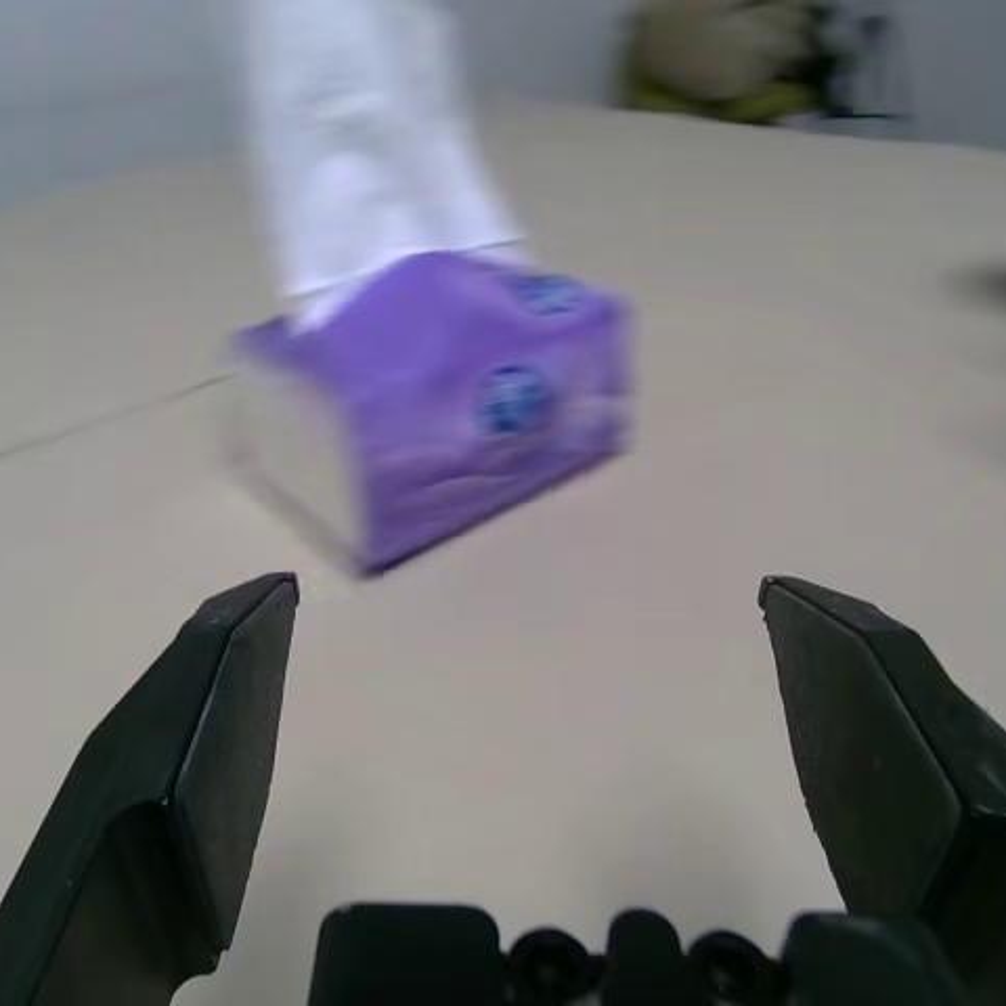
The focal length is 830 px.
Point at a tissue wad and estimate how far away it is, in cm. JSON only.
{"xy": [462, 386], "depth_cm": 25.3}
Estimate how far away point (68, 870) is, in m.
0.066
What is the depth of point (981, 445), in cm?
30.1
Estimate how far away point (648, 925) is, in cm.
6.6
